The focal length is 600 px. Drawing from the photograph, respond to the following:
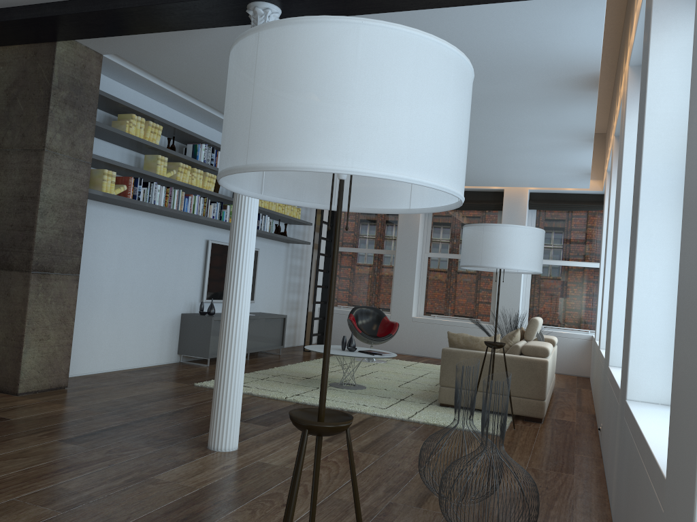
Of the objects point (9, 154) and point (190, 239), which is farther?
point (190, 239)

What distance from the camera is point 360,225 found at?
37.9 ft

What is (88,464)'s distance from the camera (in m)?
3.33

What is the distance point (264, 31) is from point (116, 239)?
17.5 ft

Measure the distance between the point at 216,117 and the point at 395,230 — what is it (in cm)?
489

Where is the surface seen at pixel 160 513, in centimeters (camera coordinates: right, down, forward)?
(-86, 115, 275)

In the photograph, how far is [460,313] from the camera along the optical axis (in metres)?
10.7

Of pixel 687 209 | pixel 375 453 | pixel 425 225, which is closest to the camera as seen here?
pixel 687 209

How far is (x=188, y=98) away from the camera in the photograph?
6.65 metres

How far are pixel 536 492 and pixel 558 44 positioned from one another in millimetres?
3188

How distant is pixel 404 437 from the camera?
459cm

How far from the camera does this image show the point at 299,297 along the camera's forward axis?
1054cm

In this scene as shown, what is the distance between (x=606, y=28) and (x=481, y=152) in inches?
84.9

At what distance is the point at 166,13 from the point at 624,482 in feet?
13.1

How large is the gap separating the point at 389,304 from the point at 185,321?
15.4ft

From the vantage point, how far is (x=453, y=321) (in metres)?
10.4

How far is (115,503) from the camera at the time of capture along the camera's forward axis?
2.81m

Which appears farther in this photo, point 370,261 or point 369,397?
point 370,261

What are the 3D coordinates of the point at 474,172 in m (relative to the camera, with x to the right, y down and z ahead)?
(1.90, -1.34, 9.10)

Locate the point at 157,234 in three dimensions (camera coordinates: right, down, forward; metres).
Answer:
(-2.19, -0.31, 6.91)

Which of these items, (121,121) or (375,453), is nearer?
(375,453)

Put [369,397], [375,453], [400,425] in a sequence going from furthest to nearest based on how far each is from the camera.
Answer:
[369,397] > [400,425] > [375,453]

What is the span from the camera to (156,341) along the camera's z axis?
7.02m
